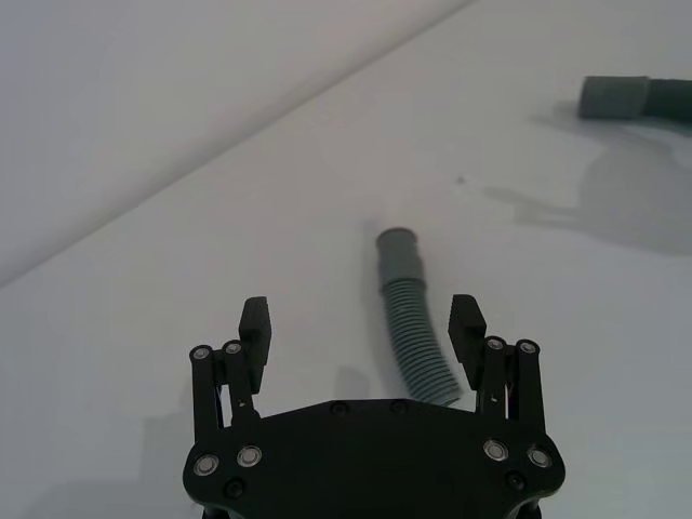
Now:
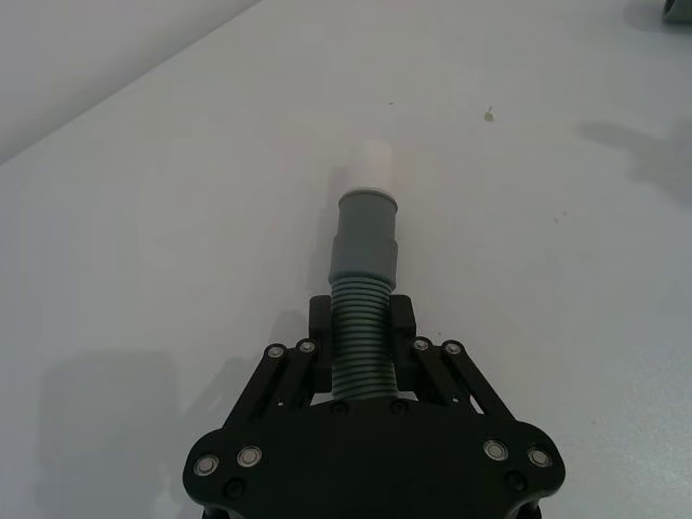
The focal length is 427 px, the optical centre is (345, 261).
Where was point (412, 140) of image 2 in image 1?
[405, 199]
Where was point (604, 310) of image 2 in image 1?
[542, 304]
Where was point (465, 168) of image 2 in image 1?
[443, 216]
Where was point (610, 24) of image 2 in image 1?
[544, 119]
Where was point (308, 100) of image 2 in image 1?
[330, 175]
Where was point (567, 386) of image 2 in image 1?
hidden
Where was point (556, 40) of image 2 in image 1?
[506, 130]
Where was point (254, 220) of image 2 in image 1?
[294, 255]
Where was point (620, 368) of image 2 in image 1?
[553, 340]
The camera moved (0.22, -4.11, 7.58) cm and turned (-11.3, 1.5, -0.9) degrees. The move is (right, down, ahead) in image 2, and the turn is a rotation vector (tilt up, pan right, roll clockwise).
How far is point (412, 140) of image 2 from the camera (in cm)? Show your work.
Same point in image 1: (405, 199)
Lens distortion: small
Without the rotation = (405, 199) rotated by (11.3, -1.5, 0.9) degrees = (398, 111)
Shift in y = 111 − 140 = -29 px
Pixels from centre = 111 − 261 = -150 px
Depth = (focal length × move down − pixels from centre × move ahead) / shift = (427 × (-4.11) − (-150) × 7.58) / (-29) = (-1754.97 − (-1137)) / (-29) = -617.97 / (-29) = 21.3 cm
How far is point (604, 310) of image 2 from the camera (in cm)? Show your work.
Same point in image 1: (542, 304)
Lens distortion: small
Without the rotation = (542, 304) rotated by (11.3, -1.5, 0.9) degrees = (528, 222)
Shift in y = 222 − 310 = -88 px
Pixels from centre = 222 − 261 = -39 px
Depth = (focal length × move down − pixels from centre × move ahead) / shift = (427 × (-4.11) − (-39) × 7.58) / (-88) = (-1754.97 − (-295.62)) / (-88) = -1459.35 / (-88) = 16.6 cm
